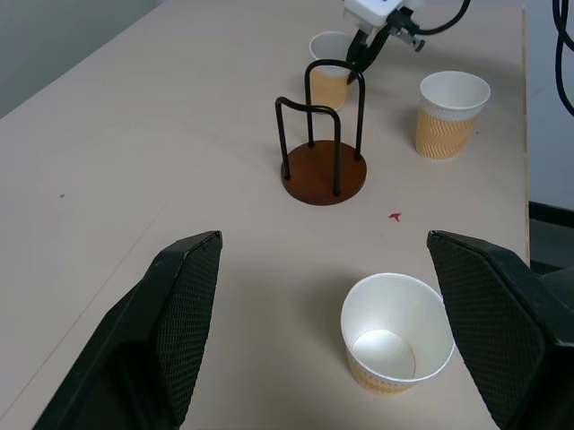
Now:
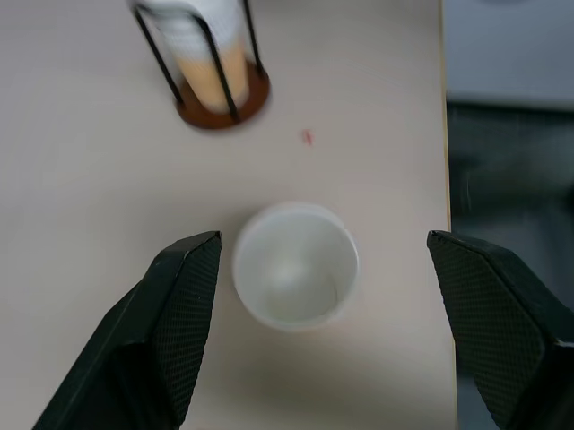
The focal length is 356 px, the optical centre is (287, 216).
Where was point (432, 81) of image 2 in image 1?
[515, 184]
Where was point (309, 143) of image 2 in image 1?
[399, 224]
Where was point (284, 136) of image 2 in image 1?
[376, 215]
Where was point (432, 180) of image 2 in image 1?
hidden
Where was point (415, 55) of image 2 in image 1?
[498, 159]
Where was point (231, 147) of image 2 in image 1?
[328, 218]
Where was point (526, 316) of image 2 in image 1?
on the gripper
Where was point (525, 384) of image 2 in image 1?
on the gripper
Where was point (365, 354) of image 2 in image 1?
out of view
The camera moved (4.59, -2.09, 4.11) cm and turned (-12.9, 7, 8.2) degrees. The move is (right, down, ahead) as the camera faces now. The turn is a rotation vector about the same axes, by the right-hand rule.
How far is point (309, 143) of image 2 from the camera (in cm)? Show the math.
Match in image 1: (399, 224)
Lens distortion: small
With the camera's turn undone = (399, 224) rotated by (12.9, -7, -8.2) degrees = (349, 131)
Shift in x = 349 - 309 = 40 px
Pixels from centre = 349 - 287 = 62 px
Depth = (focal length × move right - pixels from centre × move ahead) / shift = (356 × 4.59 - 62 × 4.11) / 40 = (1634.04 - 254.82) / 40 = 1379.22 / 40 = 34.5 cm
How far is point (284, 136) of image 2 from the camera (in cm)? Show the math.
Match in image 1: (376, 215)
Lens distortion: small
With the camera's turn undone = (376, 215) rotated by (12.9, -7, -8.2) degrees = (326, 125)
Shift in x = 326 - 284 = 42 px
Pixels from centre = 326 - 287 = 39 px
Depth = (focal length × move right - pixels from centre × move ahead) / shift = (356 × 4.59 - 39 × 4.11) / 42 = (1634.04 - 160.29) / 42 = 1473.75 / 42 = 35.1 cm
